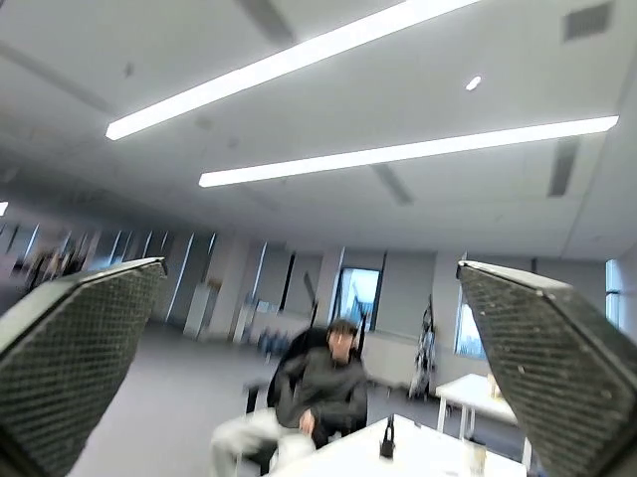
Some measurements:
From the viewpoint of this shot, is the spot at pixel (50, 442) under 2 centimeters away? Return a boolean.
false
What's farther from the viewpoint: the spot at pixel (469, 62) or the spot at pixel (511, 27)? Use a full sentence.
Comparing how far the spot at pixel (469, 62) and the spot at pixel (511, 27) are from the camera, the farther is the spot at pixel (469, 62).
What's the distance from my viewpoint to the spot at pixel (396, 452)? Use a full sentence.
Along the camera's viewing axis, the spot at pixel (396, 452) is 99 centimeters out.
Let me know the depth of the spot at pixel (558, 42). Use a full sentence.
The distance from the camera to the spot at pixel (558, 42) is 138 centimeters.
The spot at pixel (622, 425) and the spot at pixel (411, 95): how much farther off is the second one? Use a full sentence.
Subtracting the depth of the spot at pixel (622, 425) from that of the spot at pixel (411, 95) gives 182 centimeters.
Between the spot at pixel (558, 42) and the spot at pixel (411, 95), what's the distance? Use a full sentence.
The spot at pixel (558, 42) and the spot at pixel (411, 95) sit about 72 centimeters from each other.
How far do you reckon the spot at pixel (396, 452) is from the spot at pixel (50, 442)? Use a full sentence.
In the real scene, the spot at pixel (396, 452) and the spot at pixel (50, 442) are separated by 117 centimeters, point to point.
